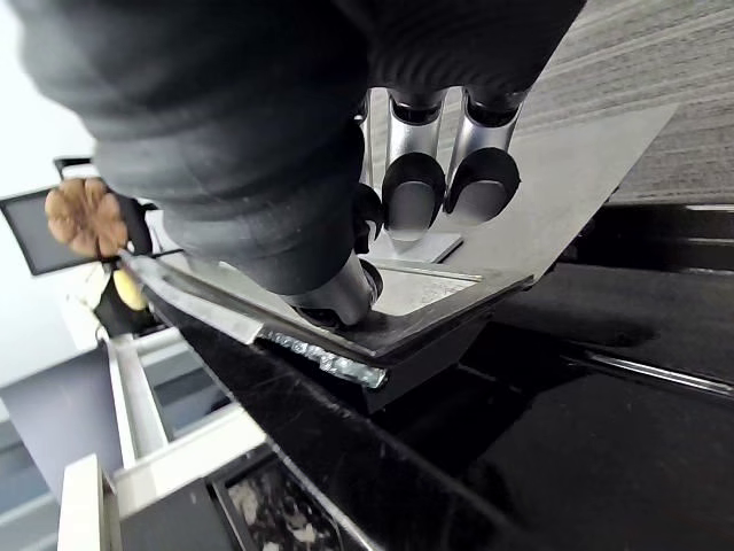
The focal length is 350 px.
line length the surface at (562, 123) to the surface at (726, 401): 56.8 centimetres.
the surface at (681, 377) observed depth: 13.9 centimetres.
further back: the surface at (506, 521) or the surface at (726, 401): The surface at (726, 401).
